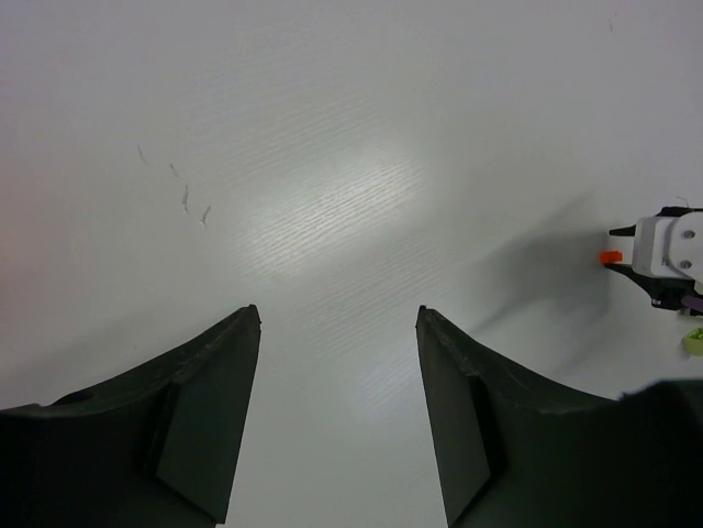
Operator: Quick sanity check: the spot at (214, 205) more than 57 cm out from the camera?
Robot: No.
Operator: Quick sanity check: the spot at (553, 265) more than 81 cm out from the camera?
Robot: No.
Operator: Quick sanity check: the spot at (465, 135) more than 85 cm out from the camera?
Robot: No.
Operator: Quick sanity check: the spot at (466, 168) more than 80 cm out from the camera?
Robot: No.
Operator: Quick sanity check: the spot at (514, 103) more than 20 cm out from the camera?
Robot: Yes.
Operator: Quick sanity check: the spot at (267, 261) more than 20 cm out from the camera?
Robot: Yes.
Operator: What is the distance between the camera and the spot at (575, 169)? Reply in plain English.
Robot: In camera coordinates, the spot at (575, 169) has a depth of 44 cm.
